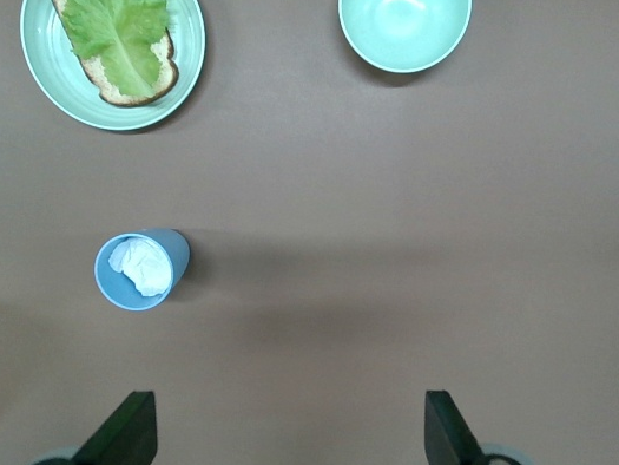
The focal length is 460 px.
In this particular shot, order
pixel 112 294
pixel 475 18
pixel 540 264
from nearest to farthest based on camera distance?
pixel 112 294 → pixel 475 18 → pixel 540 264

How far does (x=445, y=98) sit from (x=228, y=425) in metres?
0.491

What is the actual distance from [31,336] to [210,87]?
0.387 metres

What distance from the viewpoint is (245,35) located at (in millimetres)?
517

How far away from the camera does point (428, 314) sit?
569 mm

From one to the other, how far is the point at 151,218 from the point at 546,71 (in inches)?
19.54

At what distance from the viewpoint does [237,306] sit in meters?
0.572

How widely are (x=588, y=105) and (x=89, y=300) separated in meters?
0.648

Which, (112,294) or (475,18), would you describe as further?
(475,18)

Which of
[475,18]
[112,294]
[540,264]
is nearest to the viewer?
[112,294]

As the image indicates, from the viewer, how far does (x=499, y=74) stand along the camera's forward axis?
51.8cm

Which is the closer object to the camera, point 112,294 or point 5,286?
point 112,294

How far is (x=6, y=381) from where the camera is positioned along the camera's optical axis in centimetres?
59.6

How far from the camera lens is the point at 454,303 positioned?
0.566 m

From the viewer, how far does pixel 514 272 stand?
558mm

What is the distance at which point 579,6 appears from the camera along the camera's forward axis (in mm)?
503

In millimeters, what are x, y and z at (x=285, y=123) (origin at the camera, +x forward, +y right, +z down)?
(533, -27, -127)

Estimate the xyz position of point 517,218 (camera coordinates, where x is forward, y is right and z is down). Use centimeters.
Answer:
(54.6, 25.2, -1.7)

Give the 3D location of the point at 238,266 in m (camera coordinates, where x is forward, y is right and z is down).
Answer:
(0.564, -0.086, 0.041)

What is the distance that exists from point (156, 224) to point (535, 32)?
49.7 cm

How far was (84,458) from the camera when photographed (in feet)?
0.381

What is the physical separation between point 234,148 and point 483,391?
44.0 cm

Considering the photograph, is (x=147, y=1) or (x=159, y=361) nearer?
(x=147, y=1)
